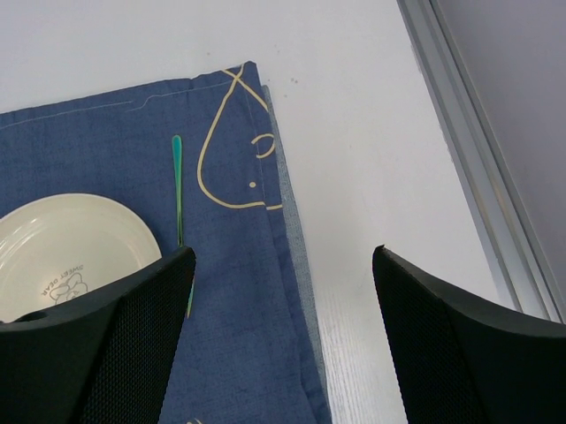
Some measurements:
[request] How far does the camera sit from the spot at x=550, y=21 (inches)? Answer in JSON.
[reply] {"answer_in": 15.6}
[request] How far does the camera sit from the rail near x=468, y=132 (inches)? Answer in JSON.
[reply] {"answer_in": 18.4}
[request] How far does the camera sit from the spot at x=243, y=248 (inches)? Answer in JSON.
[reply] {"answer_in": 14.5}
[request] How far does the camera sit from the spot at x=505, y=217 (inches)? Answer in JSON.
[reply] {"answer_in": 16.8}
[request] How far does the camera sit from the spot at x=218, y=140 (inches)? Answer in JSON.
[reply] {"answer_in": 16.2}
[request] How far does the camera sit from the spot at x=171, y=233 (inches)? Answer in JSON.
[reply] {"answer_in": 14.7}
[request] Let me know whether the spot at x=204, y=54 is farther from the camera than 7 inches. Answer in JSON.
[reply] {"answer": true}
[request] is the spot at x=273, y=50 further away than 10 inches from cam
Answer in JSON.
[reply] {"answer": true}
